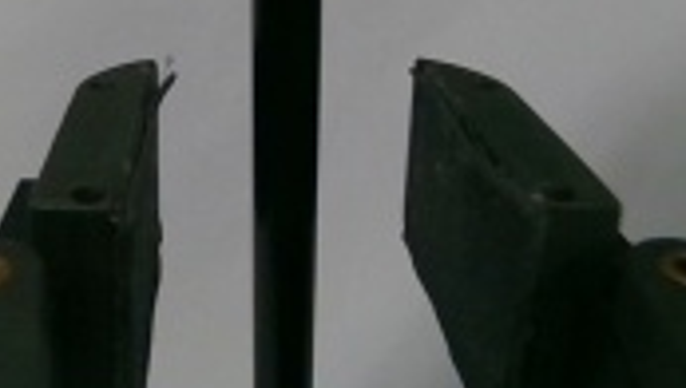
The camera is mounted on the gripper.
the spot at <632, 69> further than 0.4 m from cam no
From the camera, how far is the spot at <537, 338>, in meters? 0.083 m
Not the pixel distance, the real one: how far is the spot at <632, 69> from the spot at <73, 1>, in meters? 0.162 m
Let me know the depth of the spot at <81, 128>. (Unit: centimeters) 8.6 cm
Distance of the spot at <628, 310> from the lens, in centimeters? 7.6 cm
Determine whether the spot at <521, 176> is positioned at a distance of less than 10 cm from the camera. yes
